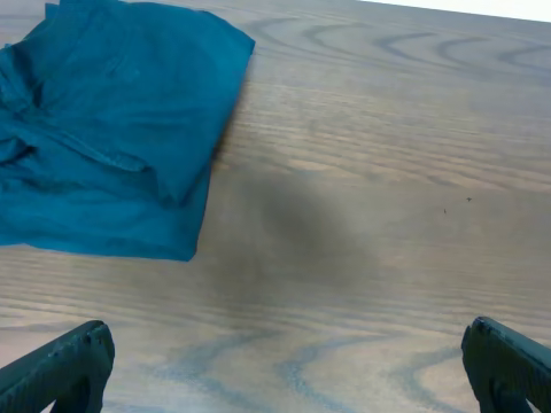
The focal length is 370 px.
Between pixel (435, 129) and pixel (124, 380), which is further from where the shot was taken? Answer in a sentence.
It would be pixel (435, 129).

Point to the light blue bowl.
I can't answer that: there isn't a light blue bowl in the photo.

What depth does the camera see pixel (382, 170) at? Tell me briefly.
Roughly 45.1 centimetres.

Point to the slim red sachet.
I can't find the slim red sachet in this picture.

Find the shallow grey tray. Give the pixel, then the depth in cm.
This photo doesn't show any shallow grey tray.

what is distance of the blue garment located at (126, 126) to the camera
Tell me briefly.
Roughly 39.6 centimetres.

